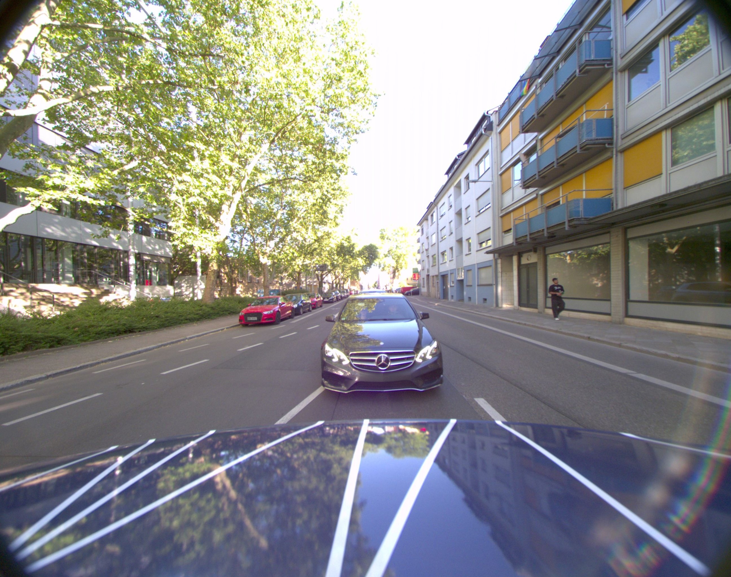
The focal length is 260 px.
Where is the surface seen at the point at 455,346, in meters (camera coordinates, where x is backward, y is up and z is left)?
(-7.23, -1.57, -2.49)

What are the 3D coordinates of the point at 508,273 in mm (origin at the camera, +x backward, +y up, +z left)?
(-16823, 1143, -9246)

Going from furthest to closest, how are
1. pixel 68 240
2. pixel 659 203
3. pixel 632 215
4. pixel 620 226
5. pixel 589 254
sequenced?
pixel 68 240 → pixel 589 254 → pixel 620 226 → pixel 632 215 → pixel 659 203

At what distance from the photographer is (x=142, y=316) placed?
10.6 meters

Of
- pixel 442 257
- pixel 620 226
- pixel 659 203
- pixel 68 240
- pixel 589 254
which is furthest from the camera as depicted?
pixel 442 257

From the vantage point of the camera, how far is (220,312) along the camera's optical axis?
14.6 metres

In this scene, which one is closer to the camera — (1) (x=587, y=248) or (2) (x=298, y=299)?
(1) (x=587, y=248)

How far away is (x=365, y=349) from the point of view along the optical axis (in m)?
3.62

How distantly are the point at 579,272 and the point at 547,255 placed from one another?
1918 millimetres

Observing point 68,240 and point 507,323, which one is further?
point 68,240

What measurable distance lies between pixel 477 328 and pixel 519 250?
721 cm

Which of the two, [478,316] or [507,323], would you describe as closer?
[507,323]

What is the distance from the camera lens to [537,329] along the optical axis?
32.2 ft

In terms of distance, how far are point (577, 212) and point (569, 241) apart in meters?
2.58

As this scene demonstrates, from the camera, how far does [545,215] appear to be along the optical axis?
1043cm

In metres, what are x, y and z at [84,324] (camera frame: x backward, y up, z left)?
(-8.59, -1.10, 9.44)

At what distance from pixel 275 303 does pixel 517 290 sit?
46.9 ft

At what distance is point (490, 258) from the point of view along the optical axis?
18.4 meters

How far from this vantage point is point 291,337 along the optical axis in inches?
371

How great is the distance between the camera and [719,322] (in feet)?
21.3

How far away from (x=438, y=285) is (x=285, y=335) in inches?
1009

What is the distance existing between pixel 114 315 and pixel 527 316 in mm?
17995

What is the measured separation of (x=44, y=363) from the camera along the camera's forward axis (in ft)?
21.1
